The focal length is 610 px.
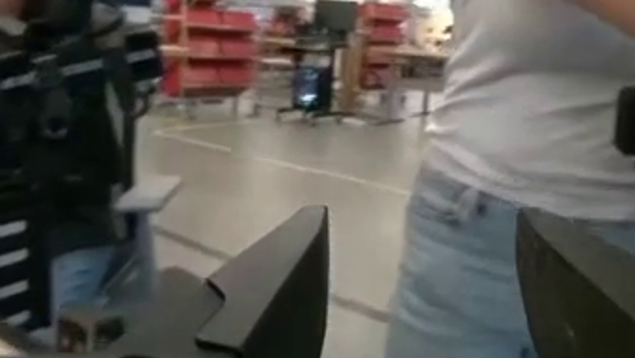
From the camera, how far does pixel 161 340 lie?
0.211 feet

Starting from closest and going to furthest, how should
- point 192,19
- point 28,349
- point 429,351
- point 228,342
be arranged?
point 228,342 < point 28,349 < point 429,351 < point 192,19

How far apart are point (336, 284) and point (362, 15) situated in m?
3.06

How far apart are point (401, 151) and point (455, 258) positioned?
4637mm

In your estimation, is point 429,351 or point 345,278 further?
point 345,278

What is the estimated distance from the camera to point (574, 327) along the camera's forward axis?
0.08 m

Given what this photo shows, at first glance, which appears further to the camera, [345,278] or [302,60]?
[302,60]

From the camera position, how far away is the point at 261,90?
5.53m

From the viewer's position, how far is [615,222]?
608 mm

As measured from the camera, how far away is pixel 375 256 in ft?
10.31

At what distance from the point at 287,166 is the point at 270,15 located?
137.6cm

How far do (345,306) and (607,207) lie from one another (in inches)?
80.34

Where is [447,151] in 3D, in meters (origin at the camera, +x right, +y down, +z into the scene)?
(0.146, -0.030, 0.660)

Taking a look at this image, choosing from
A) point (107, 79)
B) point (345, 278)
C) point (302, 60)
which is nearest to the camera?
point (107, 79)

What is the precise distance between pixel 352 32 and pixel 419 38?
60.1cm

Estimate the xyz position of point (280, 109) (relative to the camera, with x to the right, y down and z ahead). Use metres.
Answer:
(-0.330, -0.650, 5.579)

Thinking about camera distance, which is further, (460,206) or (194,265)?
(194,265)

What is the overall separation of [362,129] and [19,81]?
206.59 inches

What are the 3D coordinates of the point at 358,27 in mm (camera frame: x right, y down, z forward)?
(368, -1340, 5223)

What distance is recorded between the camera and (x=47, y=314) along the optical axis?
915 mm

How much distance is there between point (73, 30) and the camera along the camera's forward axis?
2.521ft

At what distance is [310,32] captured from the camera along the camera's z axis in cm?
521.7

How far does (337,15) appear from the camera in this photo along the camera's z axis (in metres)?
5.17
